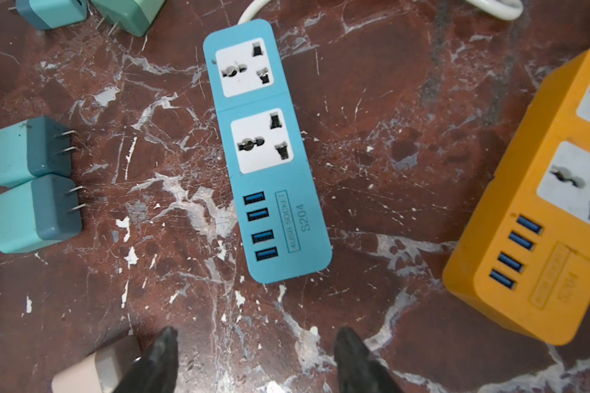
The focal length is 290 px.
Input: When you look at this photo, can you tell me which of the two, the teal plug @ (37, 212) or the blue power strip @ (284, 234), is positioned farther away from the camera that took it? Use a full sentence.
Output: In terms of distance to the camera, between the teal plug @ (37, 212) and the blue power strip @ (284, 234) the larger belongs to the teal plug.
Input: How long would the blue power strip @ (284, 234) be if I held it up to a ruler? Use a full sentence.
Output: Judging from the image, the blue power strip @ (284, 234) is about 15.8 cm long.
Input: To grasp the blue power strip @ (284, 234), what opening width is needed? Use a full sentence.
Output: Width-wise, the blue power strip @ (284, 234) comes in at 4.8 cm.
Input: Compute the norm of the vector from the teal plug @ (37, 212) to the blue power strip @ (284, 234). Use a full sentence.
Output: Going straight from the teal plug @ (37, 212) to the blue power strip @ (284, 234) covers 16.6 cm.
